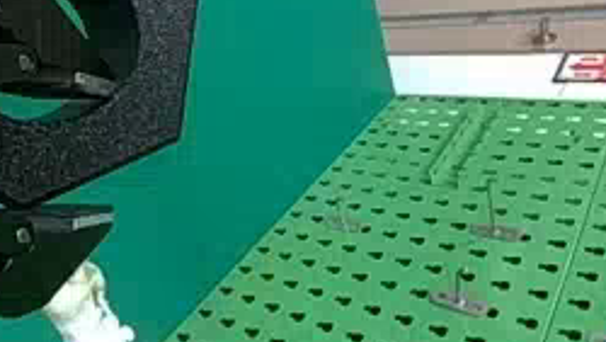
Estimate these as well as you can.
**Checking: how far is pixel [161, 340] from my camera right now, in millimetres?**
about 804 mm

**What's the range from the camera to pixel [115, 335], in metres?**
about 0.386 m

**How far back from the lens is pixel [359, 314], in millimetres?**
about 740 mm

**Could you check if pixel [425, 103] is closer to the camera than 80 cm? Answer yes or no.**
no

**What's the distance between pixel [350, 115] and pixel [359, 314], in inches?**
about 20.2 in

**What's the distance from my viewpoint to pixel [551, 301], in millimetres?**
about 664 mm

